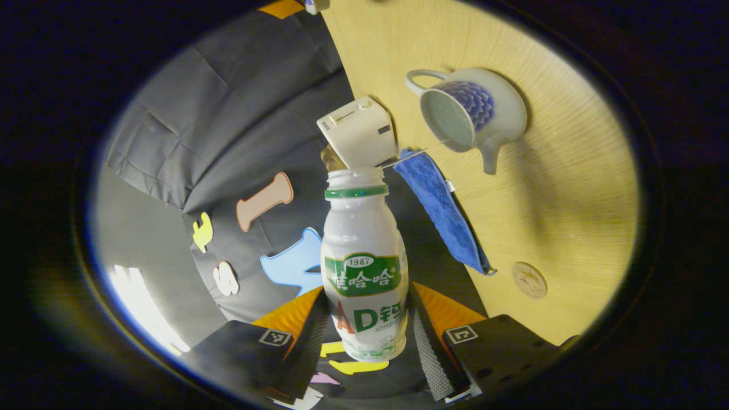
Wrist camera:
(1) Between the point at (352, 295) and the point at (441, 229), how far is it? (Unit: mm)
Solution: About 437 mm
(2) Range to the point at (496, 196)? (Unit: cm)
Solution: About 22.3 cm
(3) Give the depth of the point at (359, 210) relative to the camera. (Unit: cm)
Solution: About 10.4 cm
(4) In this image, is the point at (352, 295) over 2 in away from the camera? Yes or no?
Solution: Yes
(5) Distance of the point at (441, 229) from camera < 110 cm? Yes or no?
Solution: Yes
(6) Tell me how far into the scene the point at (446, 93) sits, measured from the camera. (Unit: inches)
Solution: About 3.7 in
